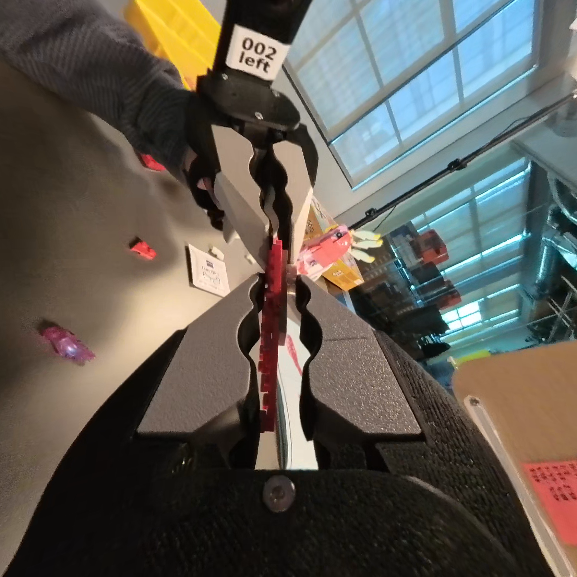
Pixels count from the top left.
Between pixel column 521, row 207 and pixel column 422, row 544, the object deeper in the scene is pixel column 521, row 207.
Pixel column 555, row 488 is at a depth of thirty-three centimetres.
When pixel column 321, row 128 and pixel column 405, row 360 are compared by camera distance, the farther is pixel column 321, row 128.
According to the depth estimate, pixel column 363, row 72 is two hundred seventy-six centimetres from the camera.
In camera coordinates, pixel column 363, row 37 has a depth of two hundred fifty-five centimetres.
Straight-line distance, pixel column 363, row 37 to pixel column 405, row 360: three hundred thirty-seven centimetres.
